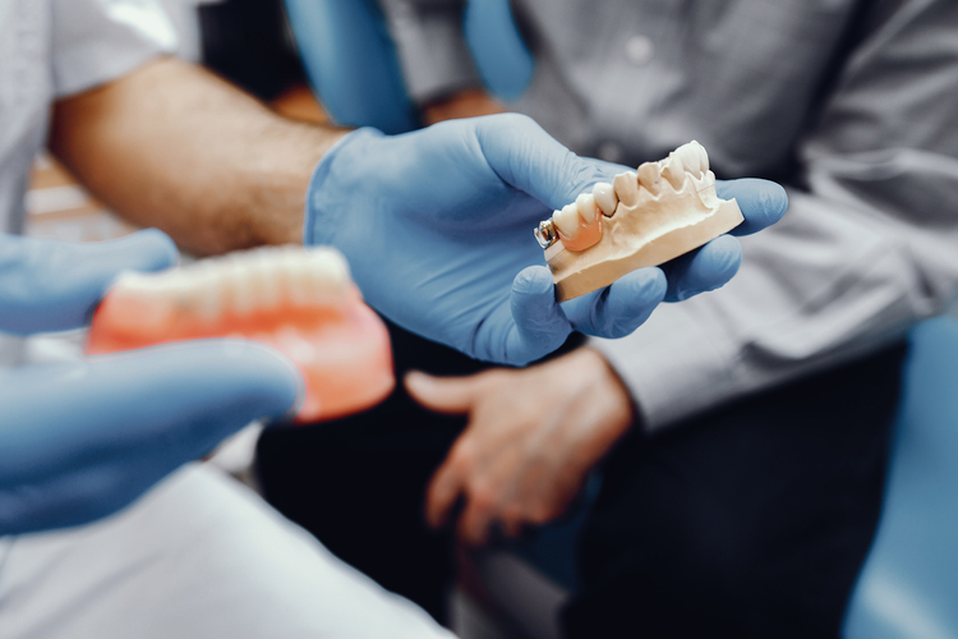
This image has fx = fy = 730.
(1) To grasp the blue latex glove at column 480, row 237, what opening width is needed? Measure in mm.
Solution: Probably around 89 mm.
